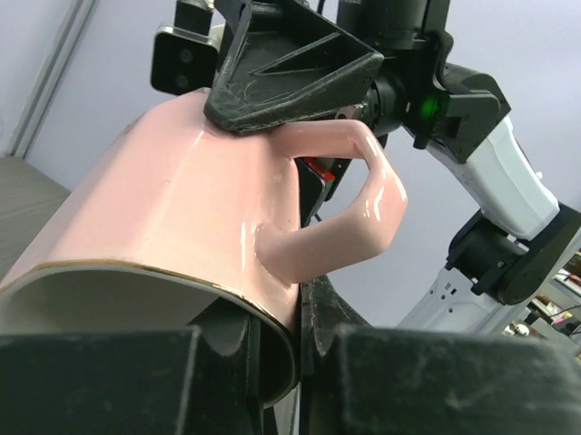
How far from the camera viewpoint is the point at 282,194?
128mm

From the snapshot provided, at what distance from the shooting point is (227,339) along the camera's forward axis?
0.243ft

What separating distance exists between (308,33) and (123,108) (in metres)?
0.717

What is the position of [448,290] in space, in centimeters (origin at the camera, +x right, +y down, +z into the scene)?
(19.4, 8.9, 47.9)

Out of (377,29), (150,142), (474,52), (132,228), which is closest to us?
(132,228)

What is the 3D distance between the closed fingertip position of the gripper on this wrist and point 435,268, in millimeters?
717

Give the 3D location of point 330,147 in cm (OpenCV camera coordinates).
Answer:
(1.3, -2.2, 12.4)

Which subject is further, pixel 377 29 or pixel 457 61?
pixel 457 61

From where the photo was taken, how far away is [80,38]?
763mm

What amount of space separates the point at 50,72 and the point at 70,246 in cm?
84.6

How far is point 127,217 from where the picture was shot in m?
0.093

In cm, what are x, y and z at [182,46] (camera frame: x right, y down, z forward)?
(-6.9, -11.0, 25.1)

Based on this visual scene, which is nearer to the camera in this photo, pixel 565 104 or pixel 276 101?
pixel 276 101

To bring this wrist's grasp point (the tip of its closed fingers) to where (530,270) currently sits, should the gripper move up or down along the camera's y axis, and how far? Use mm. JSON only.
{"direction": "down", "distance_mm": 40}

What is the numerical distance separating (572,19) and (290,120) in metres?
0.800

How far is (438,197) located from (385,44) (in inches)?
22.39

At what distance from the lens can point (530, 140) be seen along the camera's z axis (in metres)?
0.734

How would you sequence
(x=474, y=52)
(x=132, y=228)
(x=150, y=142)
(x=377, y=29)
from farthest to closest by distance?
(x=474, y=52) → (x=377, y=29) → (x=150, y=142) → (x=132, y=228)

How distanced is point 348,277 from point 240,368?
763 millimetres

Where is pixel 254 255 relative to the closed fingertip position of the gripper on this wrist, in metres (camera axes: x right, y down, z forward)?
(-0.006, -0.009, -0.047)

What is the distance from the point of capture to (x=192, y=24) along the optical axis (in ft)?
0.820

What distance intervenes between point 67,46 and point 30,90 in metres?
0.112

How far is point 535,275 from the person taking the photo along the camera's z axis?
438 mm

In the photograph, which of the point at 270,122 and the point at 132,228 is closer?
the point at 132,228

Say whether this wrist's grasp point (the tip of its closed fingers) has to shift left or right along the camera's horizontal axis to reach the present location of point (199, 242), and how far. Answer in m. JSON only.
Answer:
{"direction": "left", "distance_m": 0.018}

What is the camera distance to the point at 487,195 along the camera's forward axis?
1.271 feet

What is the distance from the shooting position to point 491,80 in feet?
0.965
